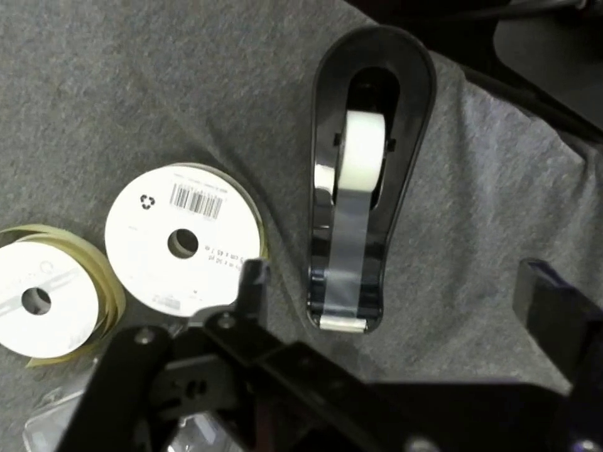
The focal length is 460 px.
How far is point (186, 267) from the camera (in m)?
0.303
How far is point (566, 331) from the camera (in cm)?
13.1
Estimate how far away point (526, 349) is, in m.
0.338
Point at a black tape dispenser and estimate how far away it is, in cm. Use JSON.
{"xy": [399, 169], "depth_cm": 25.9}
